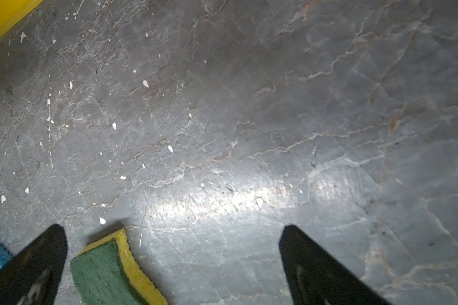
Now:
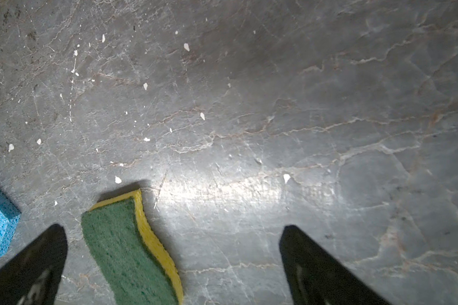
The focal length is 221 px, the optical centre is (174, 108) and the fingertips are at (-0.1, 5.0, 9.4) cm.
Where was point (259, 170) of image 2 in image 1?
[232, 197]
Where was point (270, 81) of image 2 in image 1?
[227, 106]
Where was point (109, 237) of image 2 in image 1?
[98, 282]
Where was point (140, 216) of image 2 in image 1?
[126, 256]
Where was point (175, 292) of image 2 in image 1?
out of view
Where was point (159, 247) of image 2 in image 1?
[149, 287]
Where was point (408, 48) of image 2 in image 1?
[352, 59]
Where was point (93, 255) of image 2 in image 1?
[85, 302]
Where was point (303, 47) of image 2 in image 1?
[253, 70]
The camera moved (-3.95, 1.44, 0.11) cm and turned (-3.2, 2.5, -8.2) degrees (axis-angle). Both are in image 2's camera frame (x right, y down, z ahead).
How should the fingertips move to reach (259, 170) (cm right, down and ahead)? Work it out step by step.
In image 1: (232, 197)
Lens distortion: small
Corrected for the turn = (232, 197) rotated by (3.2, -2.5, 8.2) degrees = (209, 189)
Shift in x = 209 - 259 = -50 px
Pixels from centre = 209 - 174 = 35 px
Depth = (focal length * move right - pixels from centre * move ahead) / shift = (221 * (-3.95) - 35 * 0.11) / (-50) = (-872.95 - 3.85) / (-50) = -876.8 / (-50) = 17.5 cm
Right of the camera ≈ 6.8 cm
Down from the camera ≈ 4.6 cm
Offset = (right, down, depth) - fingertips = (6.8, 4.6, 17.5) - (-0.1, 5.0, 9.4) = (6.9, -0.4, 8.1) cm
Would the fingertips close on that exact spot? no
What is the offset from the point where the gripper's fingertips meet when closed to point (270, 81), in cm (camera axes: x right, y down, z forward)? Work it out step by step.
In image 1: (227, 106)
Lens distortion: small
Corrected for the turn = (227, 106) rotated by (3.2, -2.5, 8.2) degrees = (218, 101)
Shift in x = 218 - 270 = -52 px
Pixels from centre = 218 - 174 = 44 px
Depth = (focal length * move right - pixels from centre * move ahead) / shift = (221 * (-3.95) - 44 * 0.11) / (-52) = (-872.95 - 4.84) / (-52) = -877.79 / (-52) = 16.9 cm
Right of the camera = (x - centre x) * depth / focal length = (270 - 174) * 16.9 / 221 = 7.3 cm
Down from the camera = (y - centre y) * depth / focal length = (81 - 108) * 16.9 / 221 = -2.1 cm
Offset = (right, down, depth) - fingertips = (7.3, -2.1, 16.9) - (-0.1, 5.0, 9.4) = (7.4, -7.1, 7.5) cm
Would the fingertips close on that exact spot? no
